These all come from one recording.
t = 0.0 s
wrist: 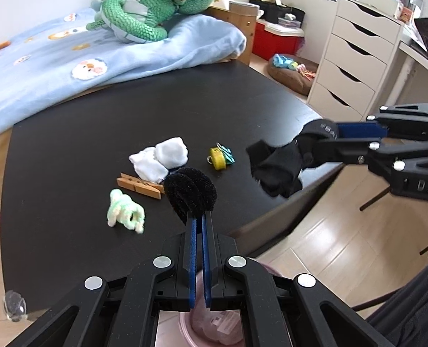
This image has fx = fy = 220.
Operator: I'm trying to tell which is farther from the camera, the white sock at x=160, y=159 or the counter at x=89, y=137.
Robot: the counter
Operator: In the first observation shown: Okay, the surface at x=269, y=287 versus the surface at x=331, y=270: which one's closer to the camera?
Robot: the surface at x=269, y=287
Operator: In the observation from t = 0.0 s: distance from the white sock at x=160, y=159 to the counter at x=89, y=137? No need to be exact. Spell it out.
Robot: one hundred fifty-two millimetres
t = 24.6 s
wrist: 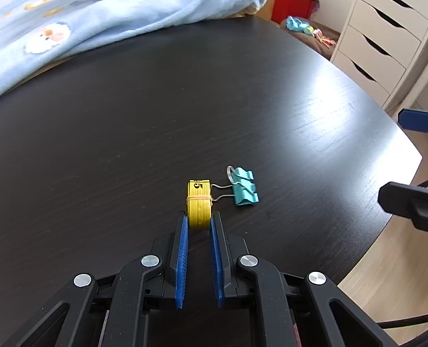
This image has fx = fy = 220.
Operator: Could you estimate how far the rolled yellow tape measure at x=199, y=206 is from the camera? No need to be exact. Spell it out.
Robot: one hundred sixteen millimetres
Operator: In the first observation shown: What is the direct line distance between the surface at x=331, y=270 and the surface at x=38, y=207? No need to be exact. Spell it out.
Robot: seven hundred forty-eight millimetres
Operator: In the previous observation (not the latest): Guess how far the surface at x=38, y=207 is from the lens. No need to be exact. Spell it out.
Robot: two hundred nineteen millimetres
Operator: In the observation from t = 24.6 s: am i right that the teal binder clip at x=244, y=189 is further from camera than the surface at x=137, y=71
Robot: no
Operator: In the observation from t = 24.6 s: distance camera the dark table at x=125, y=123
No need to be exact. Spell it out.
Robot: one hundred eighty-four millimetres
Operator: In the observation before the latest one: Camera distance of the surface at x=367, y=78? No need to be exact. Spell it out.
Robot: seven hundred sixty millimetres
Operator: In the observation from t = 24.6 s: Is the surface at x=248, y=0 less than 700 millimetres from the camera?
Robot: yes
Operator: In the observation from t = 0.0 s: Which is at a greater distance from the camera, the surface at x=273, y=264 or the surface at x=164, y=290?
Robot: the surface at x=273, y=264
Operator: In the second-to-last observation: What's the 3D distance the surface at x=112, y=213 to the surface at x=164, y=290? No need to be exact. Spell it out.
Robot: one hundred fifty-eight millimetres
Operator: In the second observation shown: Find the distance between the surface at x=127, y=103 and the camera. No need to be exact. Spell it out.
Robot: one hundred ninety-eight millimetres
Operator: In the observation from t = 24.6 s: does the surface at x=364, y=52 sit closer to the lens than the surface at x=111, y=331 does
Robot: no
